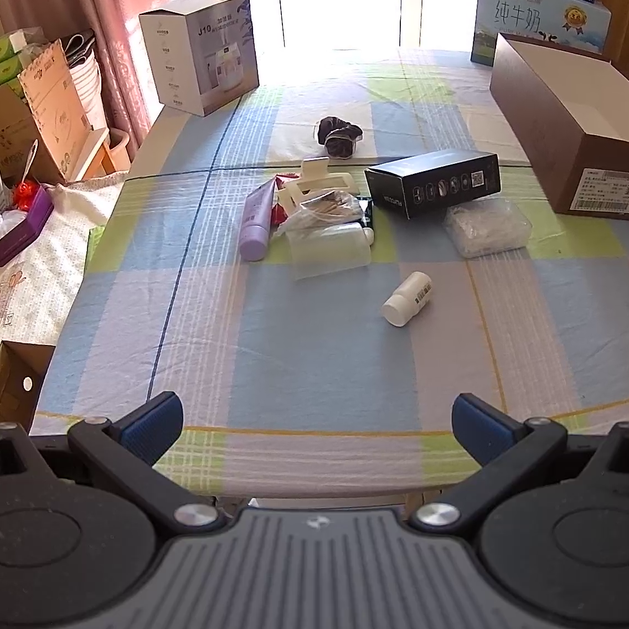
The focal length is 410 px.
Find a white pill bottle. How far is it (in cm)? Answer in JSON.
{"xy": [416, 290], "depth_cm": 33.8}
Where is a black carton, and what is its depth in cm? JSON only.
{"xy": [419, 185], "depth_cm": 37.6}
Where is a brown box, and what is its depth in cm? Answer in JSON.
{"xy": [607, 152], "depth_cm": 35.0}
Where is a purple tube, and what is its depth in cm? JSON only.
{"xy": [259, 202], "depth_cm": 41.9}
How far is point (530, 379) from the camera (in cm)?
30.6
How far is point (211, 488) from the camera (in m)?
0.27
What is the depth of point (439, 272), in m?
0.38
